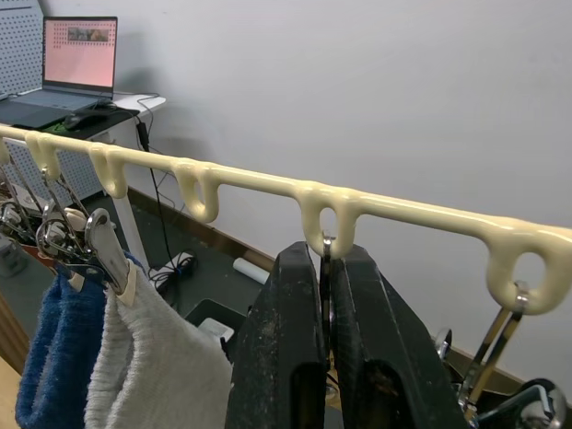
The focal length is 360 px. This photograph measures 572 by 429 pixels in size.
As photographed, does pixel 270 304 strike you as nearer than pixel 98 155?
Yes

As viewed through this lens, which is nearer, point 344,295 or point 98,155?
point 344,295

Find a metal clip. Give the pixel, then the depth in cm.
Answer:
(327, 271), 8.5 cm

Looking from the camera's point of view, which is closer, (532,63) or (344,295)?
(344,295)

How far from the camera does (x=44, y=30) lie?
1.047 metres

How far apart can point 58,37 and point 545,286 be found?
1315 mm

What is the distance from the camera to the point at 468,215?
0.073m

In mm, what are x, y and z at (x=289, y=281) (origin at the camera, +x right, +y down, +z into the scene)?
(1, 14, 75)

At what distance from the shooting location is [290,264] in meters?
0.081

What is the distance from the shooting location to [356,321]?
2.58 inches

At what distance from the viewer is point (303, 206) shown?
0.088m

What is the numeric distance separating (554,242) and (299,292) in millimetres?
51

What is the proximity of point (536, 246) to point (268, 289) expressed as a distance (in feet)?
0.181

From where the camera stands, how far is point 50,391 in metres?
0.121

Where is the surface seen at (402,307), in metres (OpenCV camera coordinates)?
(0.023, 0.018, 0.070)

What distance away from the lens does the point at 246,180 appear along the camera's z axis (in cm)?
9.4

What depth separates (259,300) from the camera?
0.074 meters

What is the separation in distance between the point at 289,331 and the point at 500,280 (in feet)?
0.157
